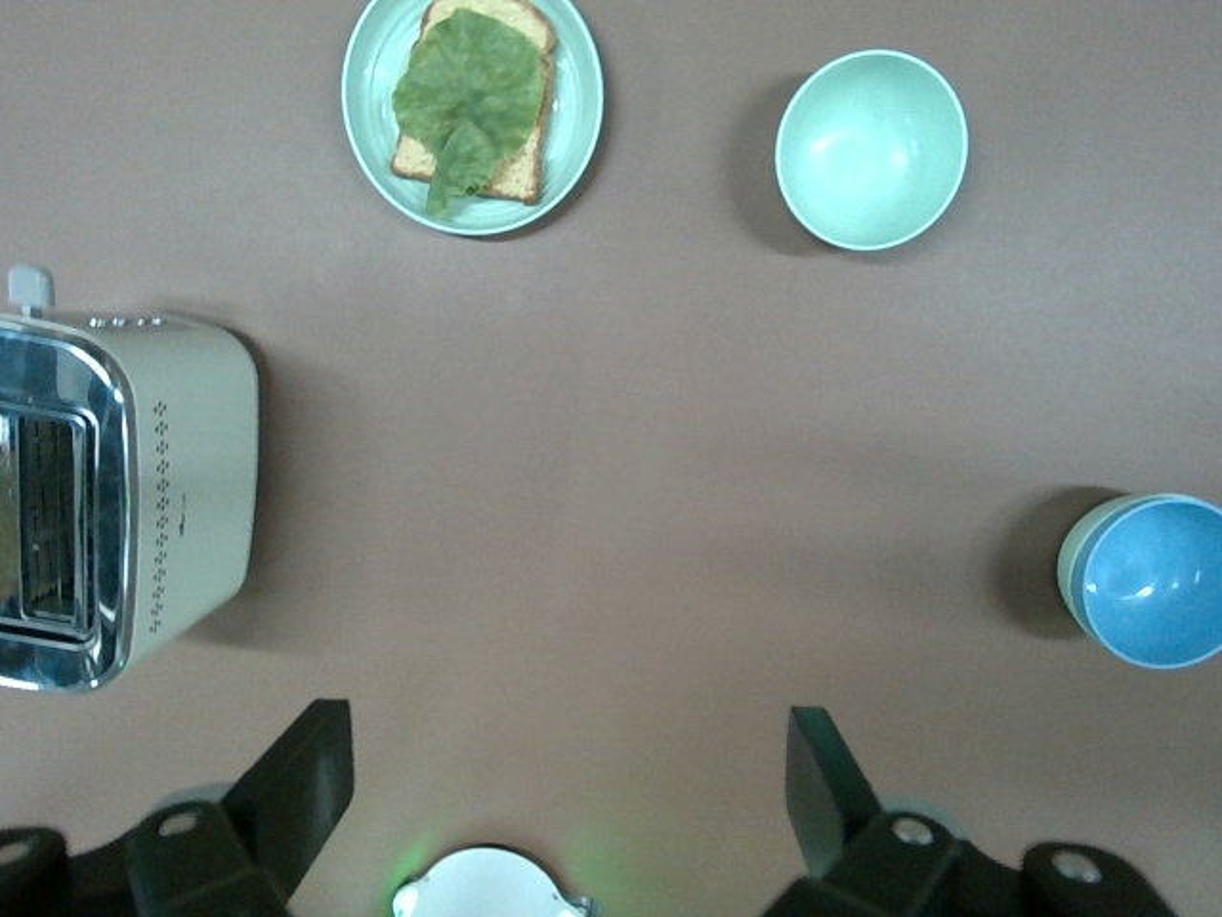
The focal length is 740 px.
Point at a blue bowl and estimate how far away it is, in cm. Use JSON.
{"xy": [1138, 572], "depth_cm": 61.1}
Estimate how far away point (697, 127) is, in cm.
57.5
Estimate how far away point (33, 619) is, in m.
0.50
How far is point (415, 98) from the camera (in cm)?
55.1
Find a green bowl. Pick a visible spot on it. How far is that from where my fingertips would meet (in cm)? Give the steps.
Where the fingertips would meet: at (570, 746), depth ≈ 16.4 cm
Green bowl: at (871, 138), depth ≈ 56.0 cm
Ahead = object depth - fingertip depth = 56.0 - 16.4 = 39.6 cm
Right of the fingertips ≈ 20.4 cm
Down from the fingertips ≈ -31.2 cm
Total distance = sqrt(ahead^2 + right^2 + down^2) = sqrt(39.6^2 + 20.4^2 + (-31.2)^2) = 54.4 cm
